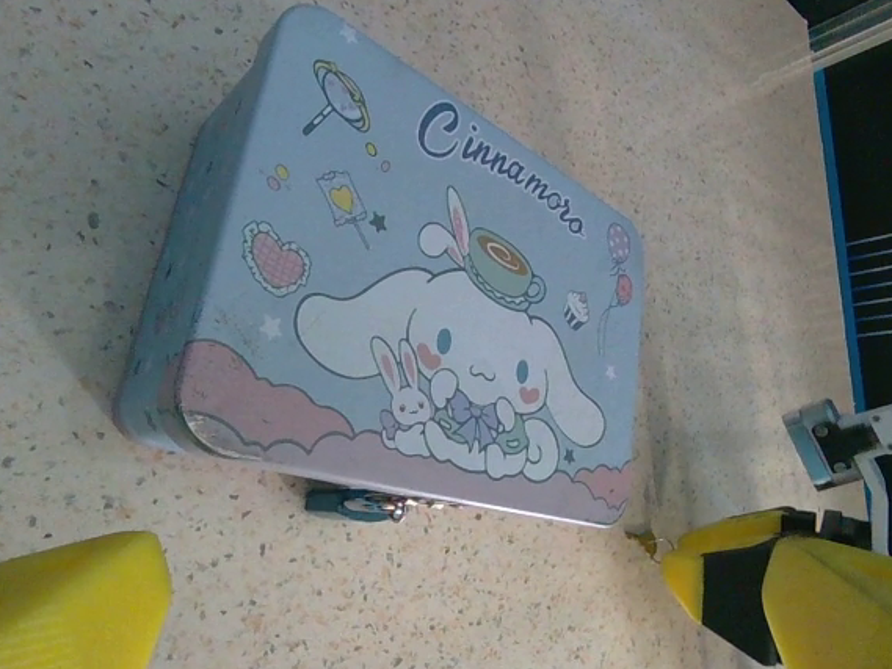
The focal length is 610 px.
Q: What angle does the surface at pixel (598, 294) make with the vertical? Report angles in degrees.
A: 89
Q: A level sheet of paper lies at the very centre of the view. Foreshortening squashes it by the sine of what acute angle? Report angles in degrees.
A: 49
